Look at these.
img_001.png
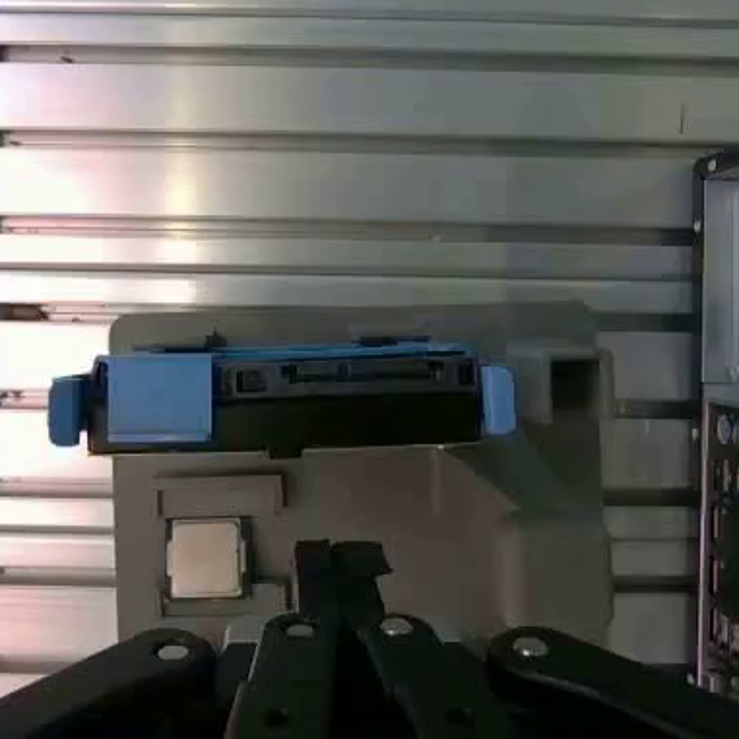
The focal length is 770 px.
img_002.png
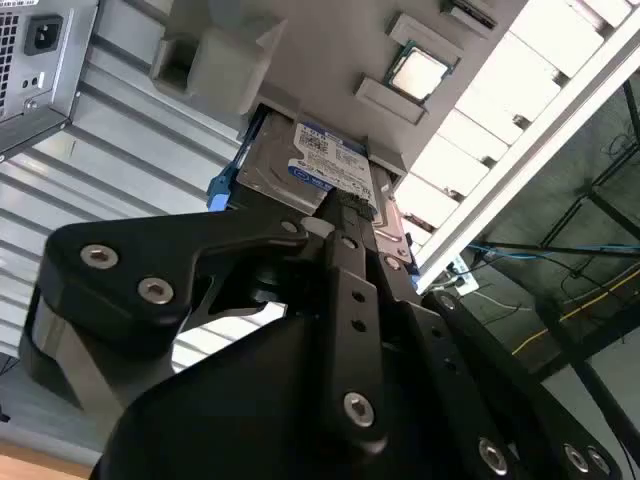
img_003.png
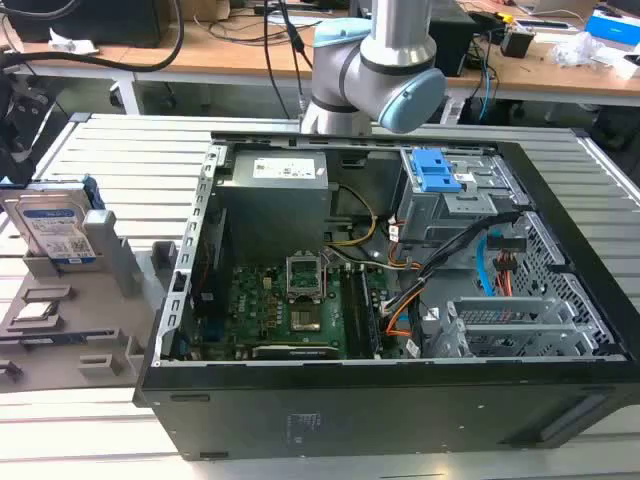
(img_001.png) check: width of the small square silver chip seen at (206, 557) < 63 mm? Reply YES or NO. YES.
